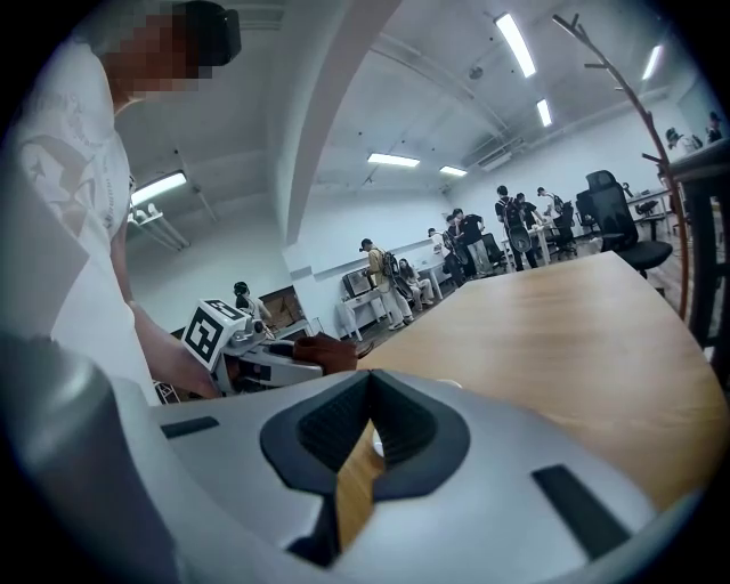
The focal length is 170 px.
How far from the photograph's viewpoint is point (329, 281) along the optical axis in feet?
10.538

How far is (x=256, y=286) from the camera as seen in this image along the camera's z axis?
8.534 ft

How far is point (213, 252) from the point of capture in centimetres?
229.8

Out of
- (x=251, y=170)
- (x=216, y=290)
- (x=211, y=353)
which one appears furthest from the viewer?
(x=216, y=290)

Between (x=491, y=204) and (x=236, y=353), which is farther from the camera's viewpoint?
(x=491, y=204)

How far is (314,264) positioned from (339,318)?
113.5cm

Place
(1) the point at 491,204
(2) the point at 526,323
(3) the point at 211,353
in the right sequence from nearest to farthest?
(3) the point at 211,353 → (2) the point at 526,323 → (1) the point at 491,204

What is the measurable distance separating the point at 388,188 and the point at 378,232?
51.54 inches

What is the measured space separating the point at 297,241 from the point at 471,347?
9.913ft

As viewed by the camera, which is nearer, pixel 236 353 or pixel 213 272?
pixel 236 353

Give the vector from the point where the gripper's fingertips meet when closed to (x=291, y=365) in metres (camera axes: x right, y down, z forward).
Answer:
(-0.084, 0.033, 0.078)

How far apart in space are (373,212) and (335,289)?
6.367 ft

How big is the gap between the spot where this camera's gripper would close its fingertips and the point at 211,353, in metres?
0.190

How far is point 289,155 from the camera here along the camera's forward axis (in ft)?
3.726

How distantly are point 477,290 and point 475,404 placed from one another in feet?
2.535

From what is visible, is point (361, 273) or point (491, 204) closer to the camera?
point (361, 273)

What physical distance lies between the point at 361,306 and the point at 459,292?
2.761m

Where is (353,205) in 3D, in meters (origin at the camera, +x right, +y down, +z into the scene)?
(-0.328, -1.868, 3.478)

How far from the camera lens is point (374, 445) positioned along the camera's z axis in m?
0.196

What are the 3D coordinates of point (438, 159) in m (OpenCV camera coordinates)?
(1.701, -3.231, 3.390)

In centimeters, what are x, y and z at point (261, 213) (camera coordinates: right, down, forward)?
(-191.5, -141.5, 265.7)

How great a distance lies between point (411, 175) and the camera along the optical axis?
3.703 metres

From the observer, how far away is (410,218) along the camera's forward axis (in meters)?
4.152

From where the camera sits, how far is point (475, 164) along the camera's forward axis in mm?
3489

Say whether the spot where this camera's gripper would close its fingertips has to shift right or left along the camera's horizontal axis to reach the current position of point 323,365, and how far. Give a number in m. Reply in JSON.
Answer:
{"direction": "left", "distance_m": 0.048}

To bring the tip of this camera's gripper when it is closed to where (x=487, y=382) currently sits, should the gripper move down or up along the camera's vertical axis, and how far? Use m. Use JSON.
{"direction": "down", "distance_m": 0.090}

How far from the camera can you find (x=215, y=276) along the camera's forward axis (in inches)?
90.38
